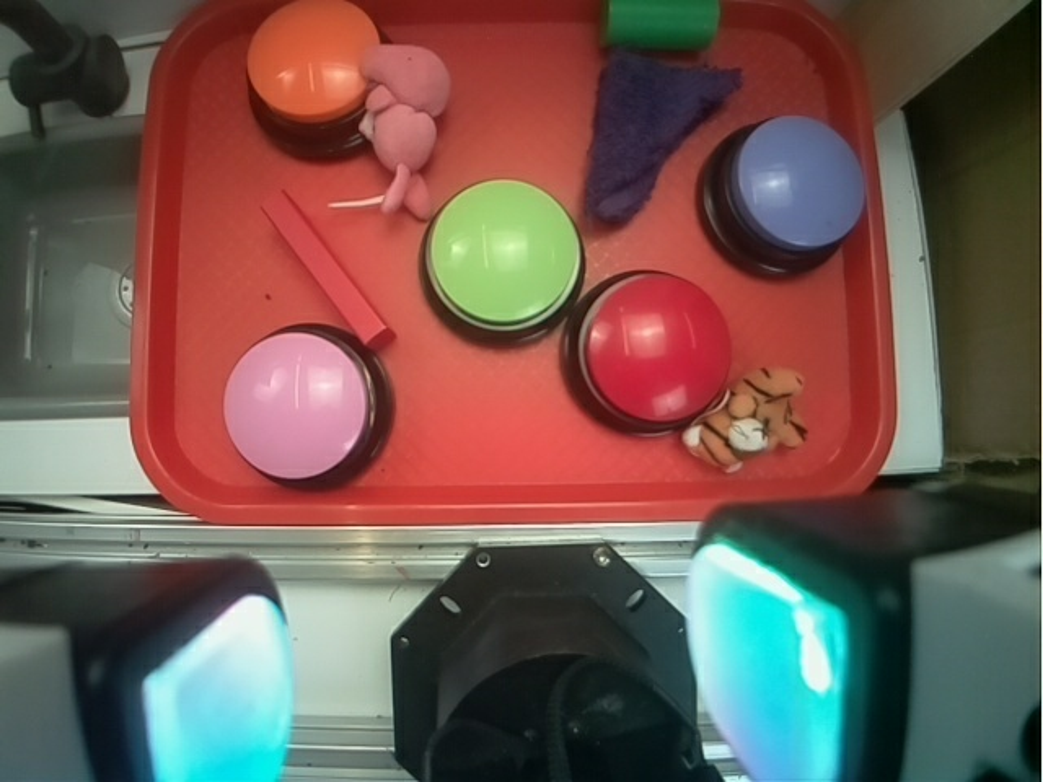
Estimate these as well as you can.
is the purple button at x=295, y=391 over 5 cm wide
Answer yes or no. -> Yes
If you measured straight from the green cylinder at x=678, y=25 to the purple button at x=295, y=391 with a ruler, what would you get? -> 28.6 cm
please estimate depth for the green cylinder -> 28.4 cm
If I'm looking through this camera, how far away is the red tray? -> 29.3 cm
